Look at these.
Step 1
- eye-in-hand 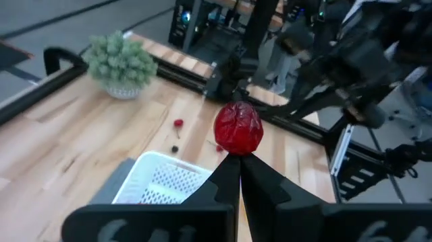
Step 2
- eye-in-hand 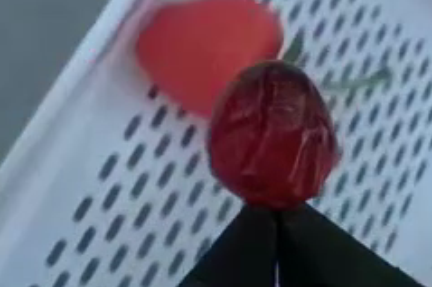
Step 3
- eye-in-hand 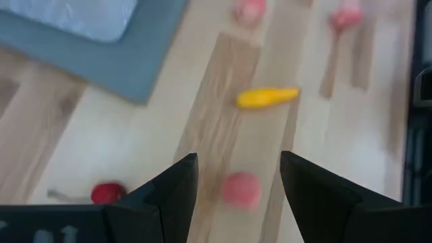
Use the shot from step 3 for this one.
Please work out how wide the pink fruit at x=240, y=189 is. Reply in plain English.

Approximately 0.03 meters.

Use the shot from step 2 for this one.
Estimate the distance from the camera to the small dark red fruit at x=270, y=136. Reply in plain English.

Approximately 0.09 meters.

